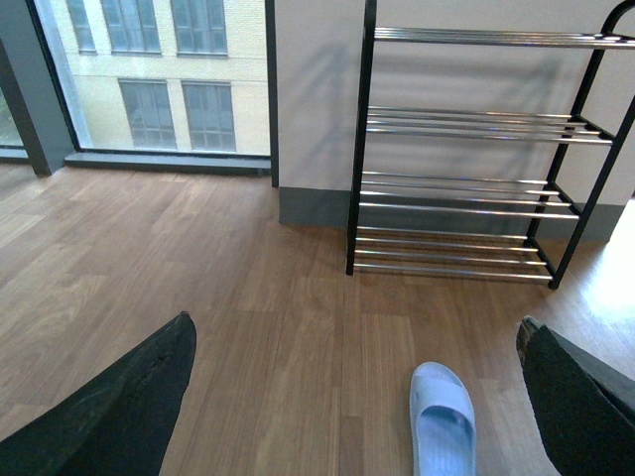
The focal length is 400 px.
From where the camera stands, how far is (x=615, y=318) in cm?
83.3

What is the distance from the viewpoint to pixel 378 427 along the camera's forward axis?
623mm

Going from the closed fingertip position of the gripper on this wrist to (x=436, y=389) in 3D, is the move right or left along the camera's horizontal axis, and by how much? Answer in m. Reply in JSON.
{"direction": "right", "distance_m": 0.181}

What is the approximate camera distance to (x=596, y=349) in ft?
2.528

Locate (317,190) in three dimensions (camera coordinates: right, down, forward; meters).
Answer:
(0.000, -0.142, 1.073)

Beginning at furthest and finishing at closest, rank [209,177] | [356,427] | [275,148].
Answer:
[209,177]
[275,148]
[356,427]

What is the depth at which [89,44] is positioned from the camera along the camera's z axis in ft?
4.817

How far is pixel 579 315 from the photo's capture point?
0.839m

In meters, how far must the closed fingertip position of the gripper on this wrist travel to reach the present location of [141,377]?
0.050

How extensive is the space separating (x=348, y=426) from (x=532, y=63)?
0.808 m

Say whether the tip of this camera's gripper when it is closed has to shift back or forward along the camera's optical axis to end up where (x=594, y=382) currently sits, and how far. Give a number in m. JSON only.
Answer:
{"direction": "back", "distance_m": 0.027}

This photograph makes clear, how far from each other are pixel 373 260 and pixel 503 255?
342 mm

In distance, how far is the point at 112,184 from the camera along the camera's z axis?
137.8 cm

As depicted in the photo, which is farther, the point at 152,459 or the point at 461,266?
the point at 461,266

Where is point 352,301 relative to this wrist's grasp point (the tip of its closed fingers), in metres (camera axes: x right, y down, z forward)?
(0.069, 0.106, 0.764)

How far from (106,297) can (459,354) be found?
2.456 feet

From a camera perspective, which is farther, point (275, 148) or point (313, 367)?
point (275, 148)

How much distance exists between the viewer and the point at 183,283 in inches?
36.00

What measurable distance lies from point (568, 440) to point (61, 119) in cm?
185.8

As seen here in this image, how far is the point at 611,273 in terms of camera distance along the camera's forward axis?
37.95 inches

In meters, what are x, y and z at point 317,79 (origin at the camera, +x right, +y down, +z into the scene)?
(0.000, -0.371, 0.897)

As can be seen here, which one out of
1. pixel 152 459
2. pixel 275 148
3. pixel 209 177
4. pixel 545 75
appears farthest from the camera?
pixel 209 177

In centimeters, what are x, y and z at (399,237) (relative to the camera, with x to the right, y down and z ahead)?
(22.9, -1.6, 110.4)

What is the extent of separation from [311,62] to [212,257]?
51.8 cm

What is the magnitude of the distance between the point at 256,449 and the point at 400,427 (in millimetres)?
225

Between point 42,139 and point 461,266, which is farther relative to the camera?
point 42,139

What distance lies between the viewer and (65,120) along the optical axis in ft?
5.073
